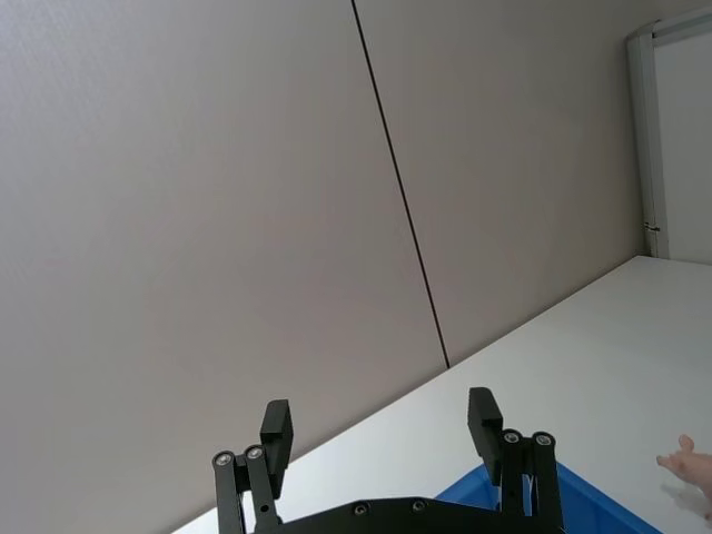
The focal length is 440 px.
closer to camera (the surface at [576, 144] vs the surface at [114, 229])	surface at [114, 229]
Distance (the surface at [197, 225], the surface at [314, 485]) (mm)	299
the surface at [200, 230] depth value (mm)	446
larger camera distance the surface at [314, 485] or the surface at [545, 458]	surface at [314, 485]
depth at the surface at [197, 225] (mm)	444
